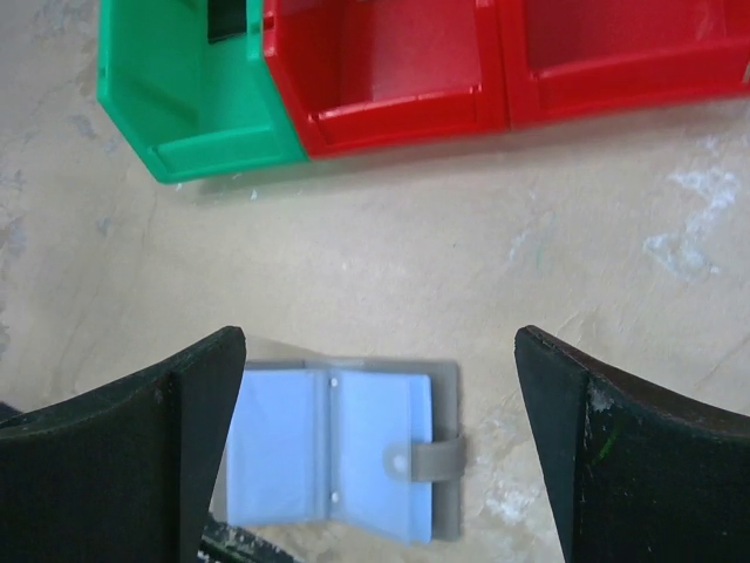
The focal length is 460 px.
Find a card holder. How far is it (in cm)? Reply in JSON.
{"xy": [339, 453], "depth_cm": 28.8}
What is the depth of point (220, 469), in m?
0.294
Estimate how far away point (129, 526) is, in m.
0.083
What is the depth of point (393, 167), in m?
0.296
